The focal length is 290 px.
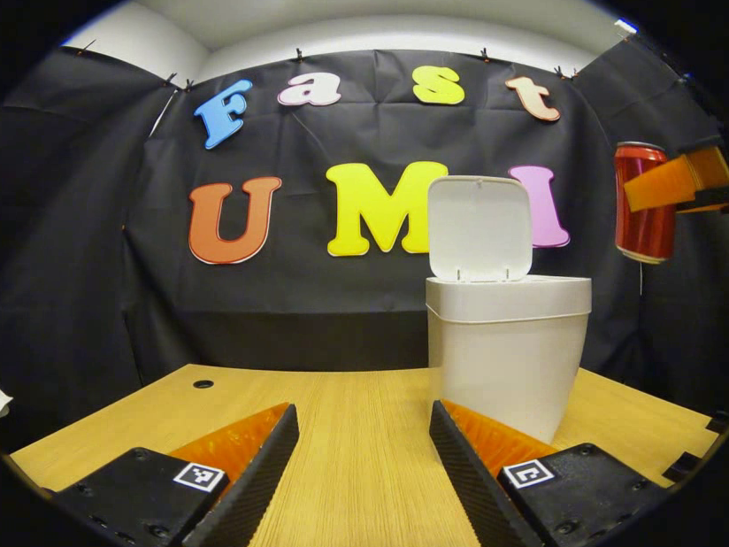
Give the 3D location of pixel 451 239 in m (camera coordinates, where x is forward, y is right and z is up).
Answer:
(0.437, 0.140, 0.063)

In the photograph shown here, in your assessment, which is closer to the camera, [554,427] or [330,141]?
[554,427]

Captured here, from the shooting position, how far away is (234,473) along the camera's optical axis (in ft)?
0.23

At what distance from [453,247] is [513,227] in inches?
4.61

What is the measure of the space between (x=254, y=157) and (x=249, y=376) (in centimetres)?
68.6

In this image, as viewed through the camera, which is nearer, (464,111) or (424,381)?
(424,381)

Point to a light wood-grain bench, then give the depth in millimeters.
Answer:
[352, 460], 311 millimeters

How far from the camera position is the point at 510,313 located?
0.25 m

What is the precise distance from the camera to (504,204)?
423 millimetres

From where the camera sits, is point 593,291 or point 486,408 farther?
point 593,291

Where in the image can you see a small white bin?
(508, 354)

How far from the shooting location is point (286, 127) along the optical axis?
74.4cm

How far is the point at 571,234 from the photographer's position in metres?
0.69

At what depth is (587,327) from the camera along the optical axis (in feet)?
2.08

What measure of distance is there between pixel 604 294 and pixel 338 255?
0.80 meters

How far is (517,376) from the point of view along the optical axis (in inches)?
9.95

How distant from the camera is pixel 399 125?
0.76m

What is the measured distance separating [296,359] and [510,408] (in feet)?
1.79

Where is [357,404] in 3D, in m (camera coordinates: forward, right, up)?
(0.493, -0.013, -0.285)
